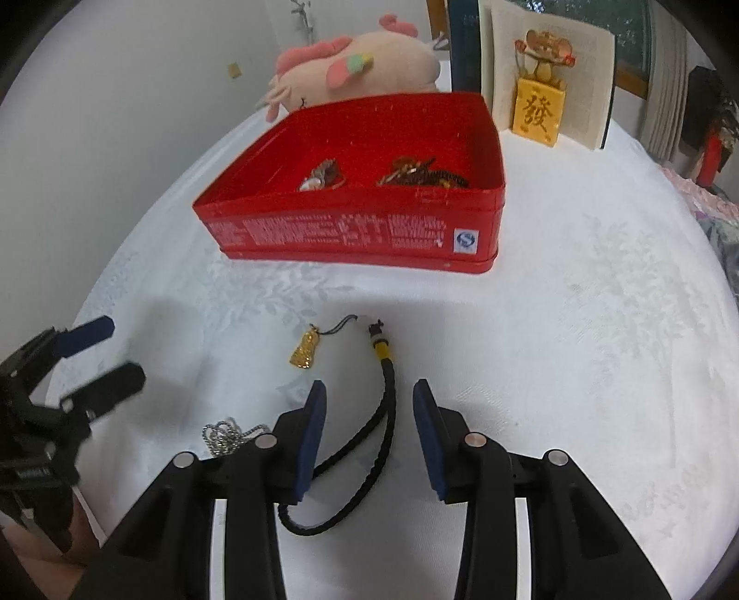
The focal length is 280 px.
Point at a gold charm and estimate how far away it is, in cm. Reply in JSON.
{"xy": [304, 353], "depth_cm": 17.9}
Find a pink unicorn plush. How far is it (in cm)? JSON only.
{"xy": [329, 71], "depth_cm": 30.9}
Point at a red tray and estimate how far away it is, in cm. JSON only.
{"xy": [255, 211], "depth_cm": 18.8}
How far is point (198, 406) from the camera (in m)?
0.174
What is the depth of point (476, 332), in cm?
16.4
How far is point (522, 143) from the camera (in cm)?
28.7
